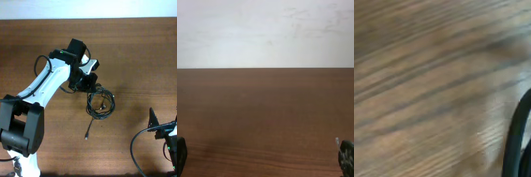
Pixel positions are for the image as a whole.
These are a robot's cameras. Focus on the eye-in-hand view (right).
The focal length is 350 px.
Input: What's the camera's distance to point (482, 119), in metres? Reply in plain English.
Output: From the lens, point (482, 119) is about 0.176m away.
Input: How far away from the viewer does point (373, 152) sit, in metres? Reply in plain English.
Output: Along the camera's viewing axis, point (373, 152) is 0.165m out.
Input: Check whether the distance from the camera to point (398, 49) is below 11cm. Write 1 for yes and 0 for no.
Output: 0
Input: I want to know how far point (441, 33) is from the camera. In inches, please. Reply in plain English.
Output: Measured from the camera, point (441, 33) is 6.3in away.
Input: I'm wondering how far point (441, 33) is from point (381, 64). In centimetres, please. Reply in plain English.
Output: The vector from point (381, 64) to point (441, 33) has a length of 2.9cm.
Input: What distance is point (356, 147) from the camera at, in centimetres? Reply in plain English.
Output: Point (356, 147) is at a depth of 16.2cm.
